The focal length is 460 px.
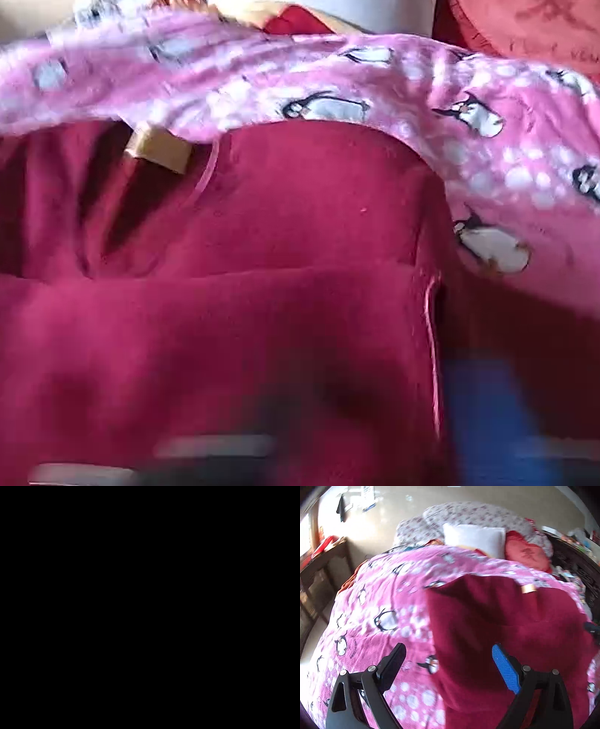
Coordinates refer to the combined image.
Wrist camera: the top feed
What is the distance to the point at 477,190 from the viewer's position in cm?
25.2

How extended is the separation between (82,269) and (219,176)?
8.6 cm

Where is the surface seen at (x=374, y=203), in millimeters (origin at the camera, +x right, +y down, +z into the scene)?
(26, -14, 162)

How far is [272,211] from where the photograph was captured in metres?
0.188

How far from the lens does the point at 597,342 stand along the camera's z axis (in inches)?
6.18

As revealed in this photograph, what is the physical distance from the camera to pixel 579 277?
0.600 ft

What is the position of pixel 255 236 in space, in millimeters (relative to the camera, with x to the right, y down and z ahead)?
(-18, -3, 185)

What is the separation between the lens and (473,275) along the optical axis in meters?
0.187

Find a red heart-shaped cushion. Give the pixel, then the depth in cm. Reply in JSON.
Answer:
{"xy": [569, 5], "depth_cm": 52.0}

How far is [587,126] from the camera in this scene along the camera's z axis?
28.7cm

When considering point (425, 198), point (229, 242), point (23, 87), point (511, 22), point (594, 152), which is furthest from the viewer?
point (511, 22)

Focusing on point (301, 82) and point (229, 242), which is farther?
point (301, 82)

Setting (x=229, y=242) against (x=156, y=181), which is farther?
(x=156, y=181)

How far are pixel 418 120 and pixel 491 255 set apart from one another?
0.410ft

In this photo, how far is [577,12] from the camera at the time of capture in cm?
51.2

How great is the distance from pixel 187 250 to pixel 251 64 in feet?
0.840

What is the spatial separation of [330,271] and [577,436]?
108mm

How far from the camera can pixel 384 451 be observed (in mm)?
118
